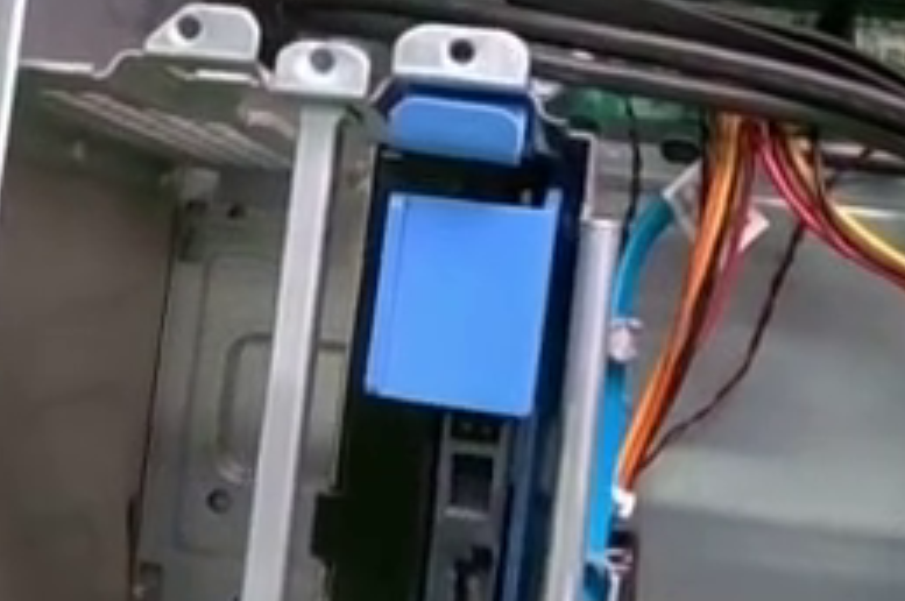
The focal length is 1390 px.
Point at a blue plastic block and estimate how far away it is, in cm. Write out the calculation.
Position in the image: (466, 270)
Endpoints: (448, 406), (475, 205)
Apparent size = sqrt((475 - 448)^2 + (406 - 205)^2) = 203 px
True size: about 2.6 cm
Distance = focal length * true size / apparent size = 1390 * 2.6 / 203 = 17.8 cm
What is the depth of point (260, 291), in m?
0.34
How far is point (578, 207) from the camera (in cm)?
18.6
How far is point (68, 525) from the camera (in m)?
0.28
